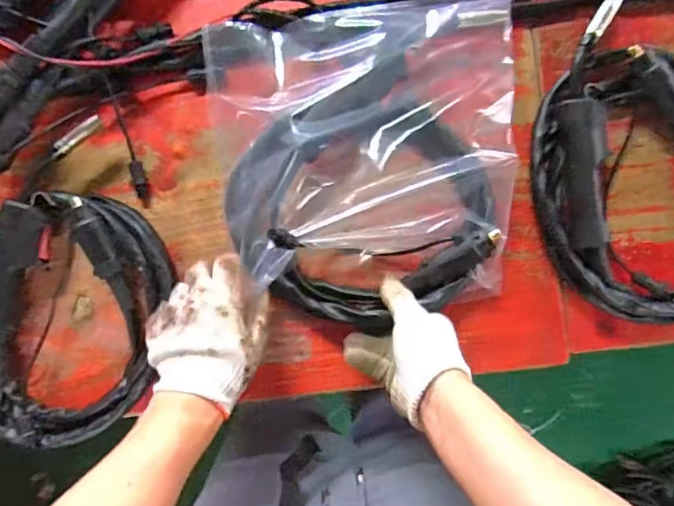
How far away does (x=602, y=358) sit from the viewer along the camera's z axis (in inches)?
51.60

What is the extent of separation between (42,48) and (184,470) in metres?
0.445

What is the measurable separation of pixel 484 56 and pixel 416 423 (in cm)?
38.3

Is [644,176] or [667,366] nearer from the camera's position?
[644,176]

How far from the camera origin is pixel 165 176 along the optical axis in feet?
1.947

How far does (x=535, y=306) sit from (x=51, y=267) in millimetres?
548

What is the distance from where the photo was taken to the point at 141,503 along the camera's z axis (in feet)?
1.226

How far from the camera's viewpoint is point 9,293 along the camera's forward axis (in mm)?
576

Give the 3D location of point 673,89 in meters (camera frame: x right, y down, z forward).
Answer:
(0.355, -0.173, 0.539)

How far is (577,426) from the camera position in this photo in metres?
1.305

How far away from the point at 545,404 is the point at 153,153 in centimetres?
115.8

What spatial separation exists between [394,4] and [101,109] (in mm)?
341

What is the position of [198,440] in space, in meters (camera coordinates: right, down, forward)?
(-0.116, 0.157, 0.433)

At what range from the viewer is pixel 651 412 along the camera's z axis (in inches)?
52.60

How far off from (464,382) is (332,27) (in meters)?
0.386

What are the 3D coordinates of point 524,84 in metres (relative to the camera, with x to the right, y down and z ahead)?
(0.210, -0.188, 0.573)

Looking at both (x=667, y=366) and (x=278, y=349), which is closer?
(x=278, y=349)

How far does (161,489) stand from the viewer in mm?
389

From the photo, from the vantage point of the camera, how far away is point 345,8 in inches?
21.96

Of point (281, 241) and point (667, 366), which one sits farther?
point (667, 366)

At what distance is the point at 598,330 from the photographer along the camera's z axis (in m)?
0.581

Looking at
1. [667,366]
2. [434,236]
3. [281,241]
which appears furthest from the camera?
[667,366]

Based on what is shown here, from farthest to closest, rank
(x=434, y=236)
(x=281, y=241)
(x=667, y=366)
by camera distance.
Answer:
(x=667, y=366) > (x=434, y=236) > (x=281, y=241)
